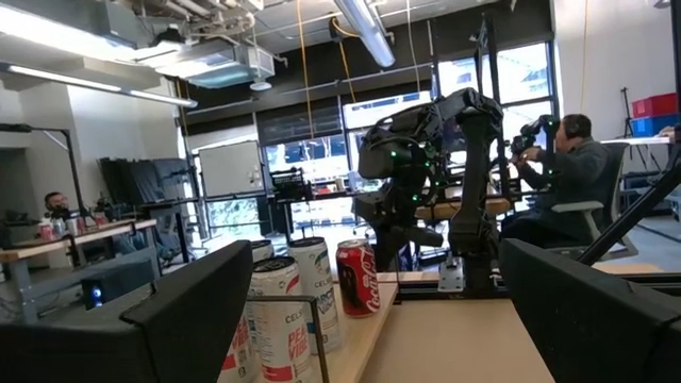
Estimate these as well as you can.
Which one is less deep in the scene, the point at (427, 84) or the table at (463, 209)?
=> The table at (463, 209)
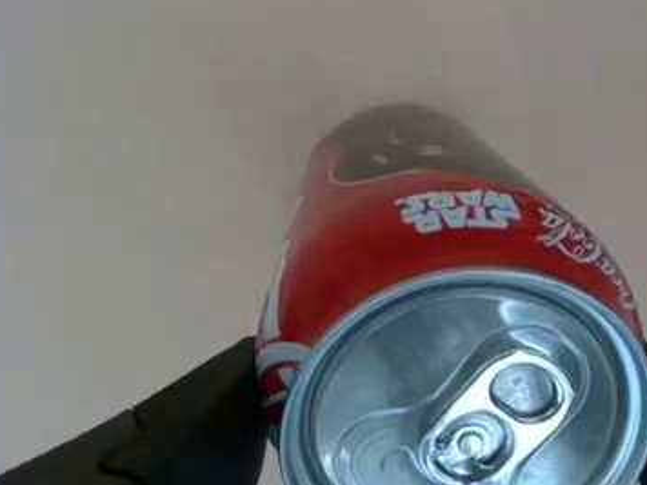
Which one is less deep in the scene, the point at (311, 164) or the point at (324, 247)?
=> The point at (324, 247)
